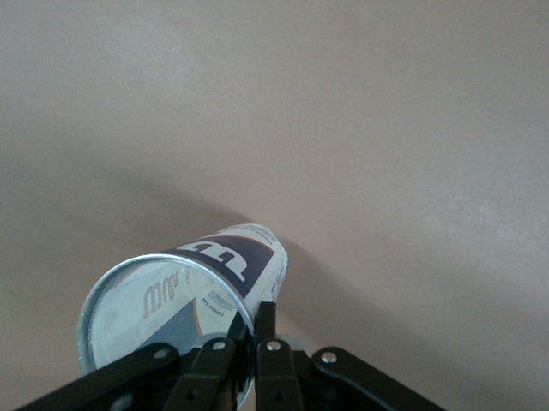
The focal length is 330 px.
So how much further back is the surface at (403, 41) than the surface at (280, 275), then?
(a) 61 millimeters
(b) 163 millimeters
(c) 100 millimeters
(c)
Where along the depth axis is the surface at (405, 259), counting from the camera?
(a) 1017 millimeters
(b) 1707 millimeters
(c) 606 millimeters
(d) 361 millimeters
(d)
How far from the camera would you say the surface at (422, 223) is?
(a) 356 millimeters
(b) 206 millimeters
(a)
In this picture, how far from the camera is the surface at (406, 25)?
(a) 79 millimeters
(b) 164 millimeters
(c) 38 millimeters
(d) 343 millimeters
(d)
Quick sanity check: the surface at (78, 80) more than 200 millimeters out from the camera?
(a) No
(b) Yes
(b)
